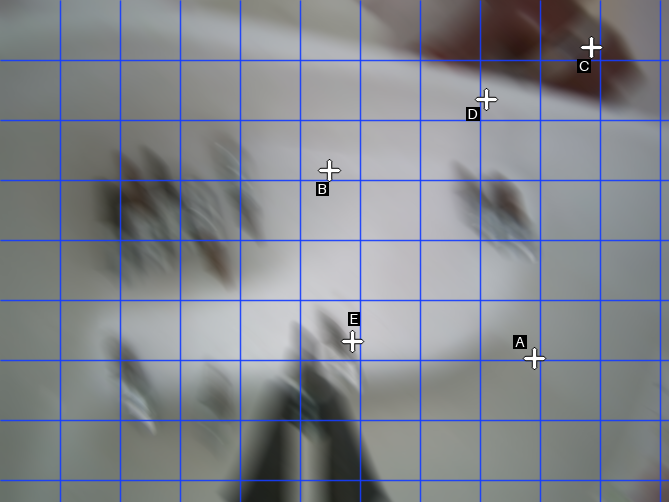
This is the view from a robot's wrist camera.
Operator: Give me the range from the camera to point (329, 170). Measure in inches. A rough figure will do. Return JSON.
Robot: {"estimate_in": 5}
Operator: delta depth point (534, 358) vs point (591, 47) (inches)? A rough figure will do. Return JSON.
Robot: {"estimate_in": 2}
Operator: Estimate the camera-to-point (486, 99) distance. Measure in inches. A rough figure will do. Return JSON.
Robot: {"estimate_in": 3}
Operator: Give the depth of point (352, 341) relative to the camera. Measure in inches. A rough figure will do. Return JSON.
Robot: {"estimate_in": 6}
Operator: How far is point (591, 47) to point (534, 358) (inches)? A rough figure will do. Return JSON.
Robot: {"estimate_in": 6}
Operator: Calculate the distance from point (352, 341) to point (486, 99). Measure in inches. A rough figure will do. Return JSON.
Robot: {"estimate_in": 5}
